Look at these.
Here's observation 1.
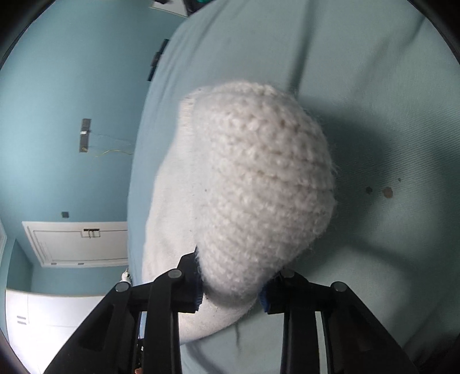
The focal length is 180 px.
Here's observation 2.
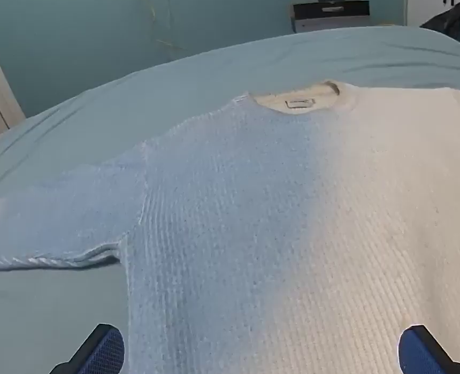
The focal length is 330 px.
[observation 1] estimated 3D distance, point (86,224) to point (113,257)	2.1 feet.
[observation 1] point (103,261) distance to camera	5.9 feet.
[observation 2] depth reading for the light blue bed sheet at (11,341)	1.0 feet.
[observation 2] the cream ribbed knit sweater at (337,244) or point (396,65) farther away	Point (396,65).
